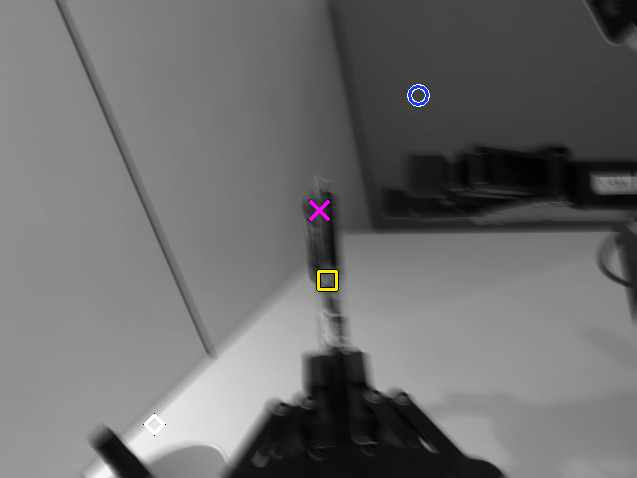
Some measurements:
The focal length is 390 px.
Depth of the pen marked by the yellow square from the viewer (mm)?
about 173 mm
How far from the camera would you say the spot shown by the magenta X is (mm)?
about 186 mm
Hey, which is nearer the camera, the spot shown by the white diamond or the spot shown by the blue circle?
the spot shown by the white diamond
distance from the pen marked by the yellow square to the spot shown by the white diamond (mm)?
about 429 mm
